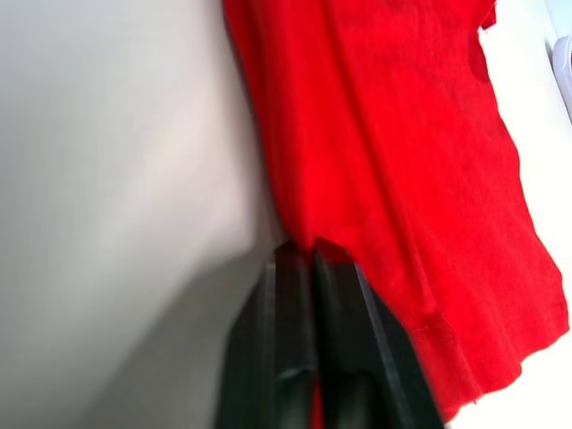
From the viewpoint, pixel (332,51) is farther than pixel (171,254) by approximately 47 millimeters.
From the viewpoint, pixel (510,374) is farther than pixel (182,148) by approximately 50 millimeters.
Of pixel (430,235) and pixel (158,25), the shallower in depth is pixel (158,25).
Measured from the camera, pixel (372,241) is 111 millimeters away.
